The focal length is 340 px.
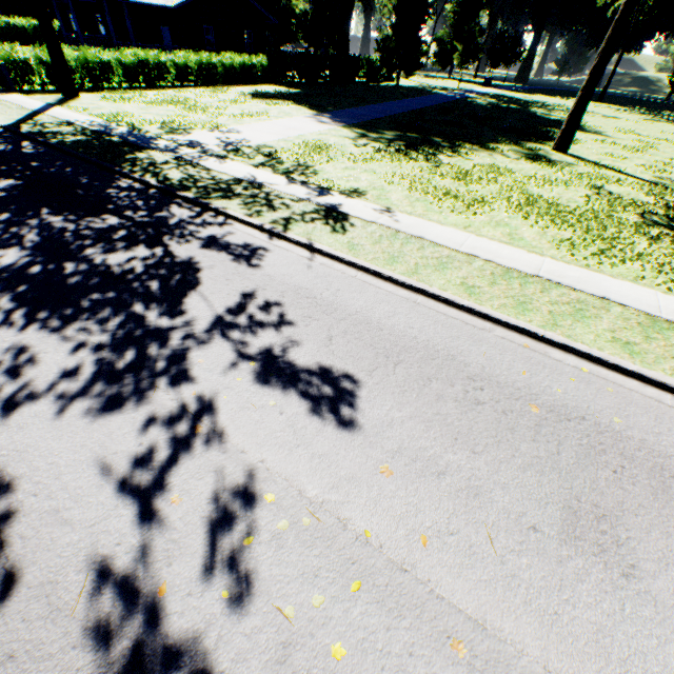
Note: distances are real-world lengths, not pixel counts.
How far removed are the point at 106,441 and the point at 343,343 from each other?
3.24 m

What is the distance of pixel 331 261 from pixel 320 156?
8485 mm

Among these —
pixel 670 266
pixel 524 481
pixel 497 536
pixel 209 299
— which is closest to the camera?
pixel 497 536

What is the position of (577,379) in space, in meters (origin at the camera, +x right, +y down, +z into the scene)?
(3.65, 0.65, 5.11)

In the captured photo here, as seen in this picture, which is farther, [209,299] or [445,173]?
[445,173]

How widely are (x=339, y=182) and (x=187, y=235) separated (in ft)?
18.9

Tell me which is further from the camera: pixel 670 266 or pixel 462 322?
pixel 670 266

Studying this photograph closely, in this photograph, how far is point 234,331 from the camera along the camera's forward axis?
207 inches

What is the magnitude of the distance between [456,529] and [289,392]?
7.99ft

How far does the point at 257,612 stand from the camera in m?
2.74

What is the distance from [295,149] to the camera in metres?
14.1

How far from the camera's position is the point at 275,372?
470 cm

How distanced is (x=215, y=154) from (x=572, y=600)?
47.1 ft

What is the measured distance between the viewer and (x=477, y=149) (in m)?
17.1

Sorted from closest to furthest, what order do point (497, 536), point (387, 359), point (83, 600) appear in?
point (83, 600) < point (497, 536) < point (387, 359)

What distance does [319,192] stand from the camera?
1009cm

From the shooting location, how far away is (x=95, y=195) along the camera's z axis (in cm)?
880

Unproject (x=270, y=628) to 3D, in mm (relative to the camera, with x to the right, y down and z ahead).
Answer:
(-531, 2312, 2676)

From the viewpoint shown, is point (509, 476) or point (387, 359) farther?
point (387, 359)

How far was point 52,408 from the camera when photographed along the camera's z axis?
399 centimetres

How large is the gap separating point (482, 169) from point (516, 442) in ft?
44.6

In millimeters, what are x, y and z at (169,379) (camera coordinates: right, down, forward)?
(-2218, 563, 4449)

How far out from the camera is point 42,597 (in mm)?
2703
